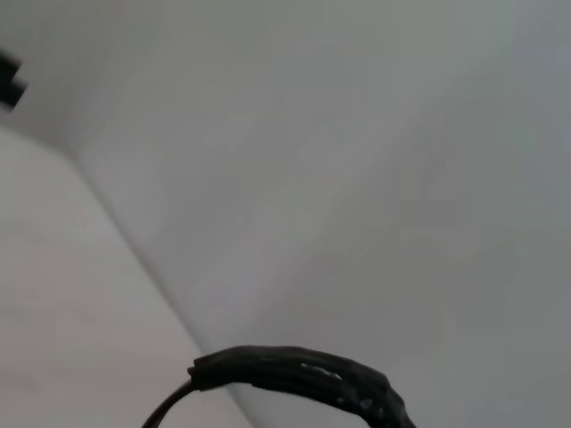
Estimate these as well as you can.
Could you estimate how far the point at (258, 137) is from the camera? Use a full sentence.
Looking through the camera, the point at (258, 137) is about 60.1 centimetres away.

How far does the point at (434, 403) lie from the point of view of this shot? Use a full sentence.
The point at (434, 403) lies at roughly 44.1 centimetres from the camera.

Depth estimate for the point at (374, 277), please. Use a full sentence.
The distance from the camera to the point at (374, 277) is 49.2 centimetres.

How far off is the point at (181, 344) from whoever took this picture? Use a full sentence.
The distance between the lens and the point at (181, 344) is 54.5 centimetres.

